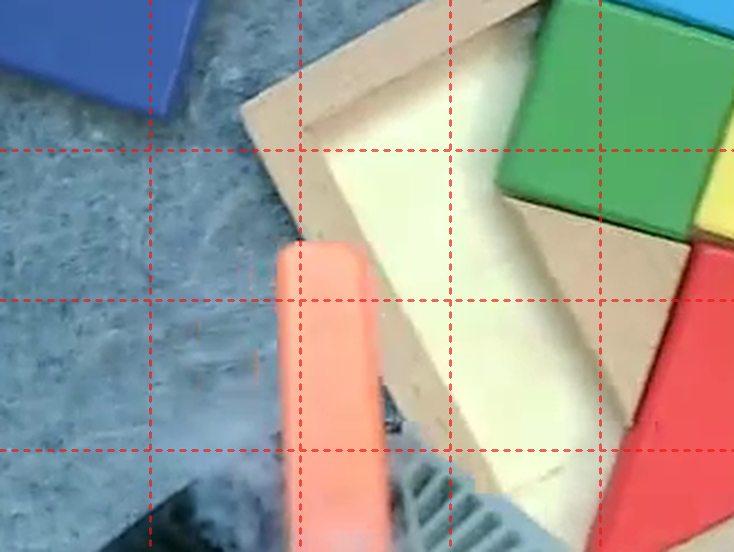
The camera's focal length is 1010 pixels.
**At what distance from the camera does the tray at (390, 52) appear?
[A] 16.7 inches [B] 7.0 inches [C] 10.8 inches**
B

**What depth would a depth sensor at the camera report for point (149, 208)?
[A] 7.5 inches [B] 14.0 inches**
A

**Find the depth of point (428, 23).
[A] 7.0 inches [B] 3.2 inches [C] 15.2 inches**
A

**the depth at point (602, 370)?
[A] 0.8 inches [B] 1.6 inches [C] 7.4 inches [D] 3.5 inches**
C

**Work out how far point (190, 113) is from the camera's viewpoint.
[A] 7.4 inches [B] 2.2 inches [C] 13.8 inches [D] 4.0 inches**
A

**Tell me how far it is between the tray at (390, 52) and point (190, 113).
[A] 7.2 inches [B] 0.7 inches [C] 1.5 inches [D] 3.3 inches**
C

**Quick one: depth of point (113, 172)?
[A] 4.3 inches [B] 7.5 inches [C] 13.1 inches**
B

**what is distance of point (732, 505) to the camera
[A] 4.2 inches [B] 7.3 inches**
B

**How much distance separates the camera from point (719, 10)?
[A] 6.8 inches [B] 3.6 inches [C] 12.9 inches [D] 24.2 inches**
A

